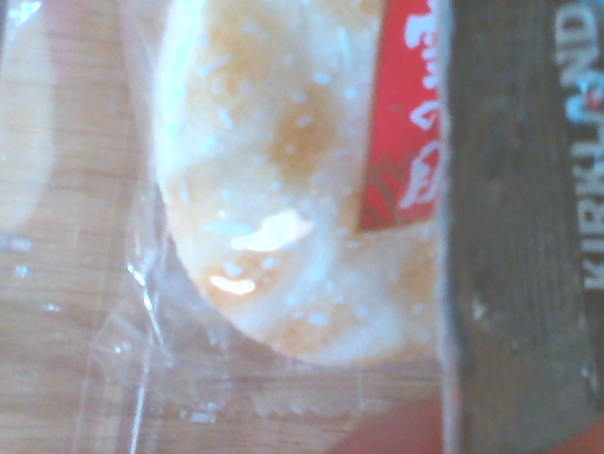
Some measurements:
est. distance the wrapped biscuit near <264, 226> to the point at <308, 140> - 1.3cm
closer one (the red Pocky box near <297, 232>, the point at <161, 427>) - red Pocky box not found
